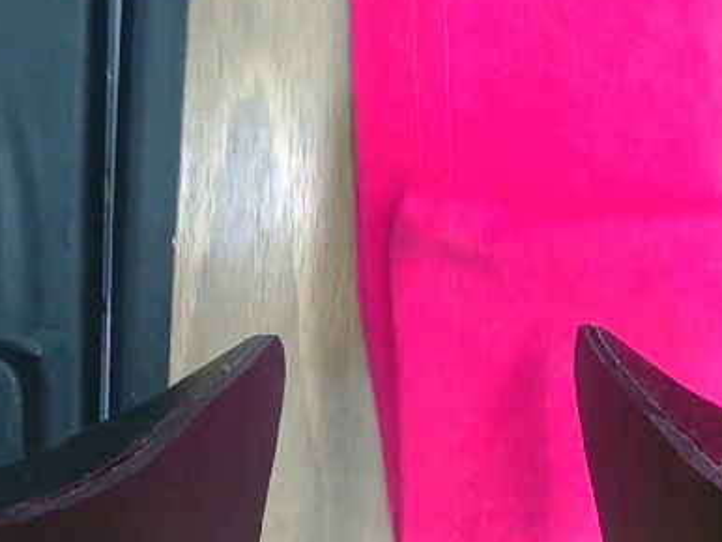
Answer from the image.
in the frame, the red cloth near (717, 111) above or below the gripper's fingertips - Above
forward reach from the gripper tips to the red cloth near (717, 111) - 2 in
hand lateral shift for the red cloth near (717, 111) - Right: 3 in
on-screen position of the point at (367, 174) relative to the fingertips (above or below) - Above
